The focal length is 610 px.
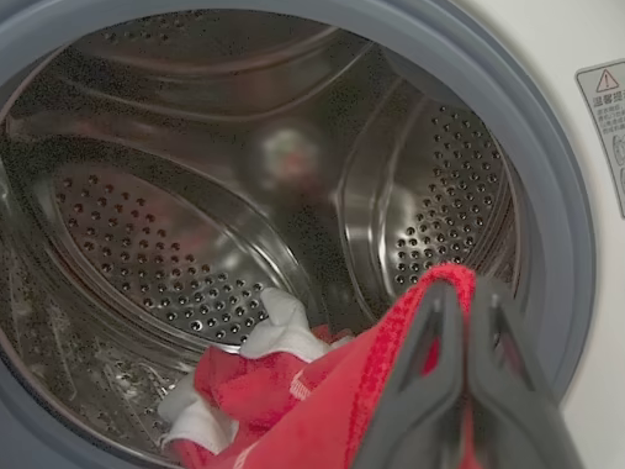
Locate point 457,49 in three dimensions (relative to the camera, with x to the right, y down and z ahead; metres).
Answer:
(0.057, -0.074, 0.231)

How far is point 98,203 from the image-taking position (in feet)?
1.965

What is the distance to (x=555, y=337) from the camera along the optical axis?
281mm

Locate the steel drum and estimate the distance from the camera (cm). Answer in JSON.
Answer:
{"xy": [165, 216], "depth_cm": 61.0}

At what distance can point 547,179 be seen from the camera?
9.92 inches

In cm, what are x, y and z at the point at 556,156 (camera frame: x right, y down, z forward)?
(10.6, -3.4, 24.9)

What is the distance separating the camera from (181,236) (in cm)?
61.8

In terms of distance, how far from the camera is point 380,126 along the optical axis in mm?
544

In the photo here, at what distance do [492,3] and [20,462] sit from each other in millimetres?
295

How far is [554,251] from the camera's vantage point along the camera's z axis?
265 mm

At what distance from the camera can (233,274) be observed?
0.631m

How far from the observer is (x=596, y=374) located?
0.293 meters
